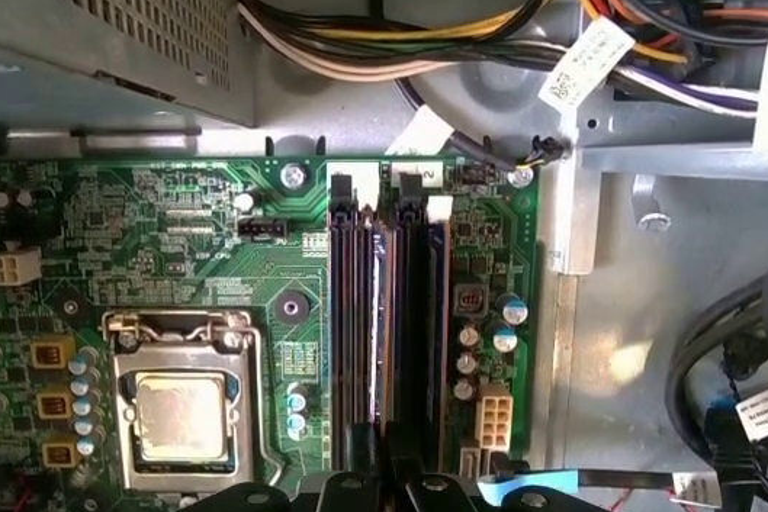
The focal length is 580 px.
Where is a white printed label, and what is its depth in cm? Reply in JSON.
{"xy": [604, 44], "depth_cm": 14.8}
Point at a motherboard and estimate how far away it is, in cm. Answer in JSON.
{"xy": [111, 341], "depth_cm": 19.3}
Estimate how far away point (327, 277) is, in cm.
18.8
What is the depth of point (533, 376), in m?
0.207
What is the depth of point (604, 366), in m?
0.212
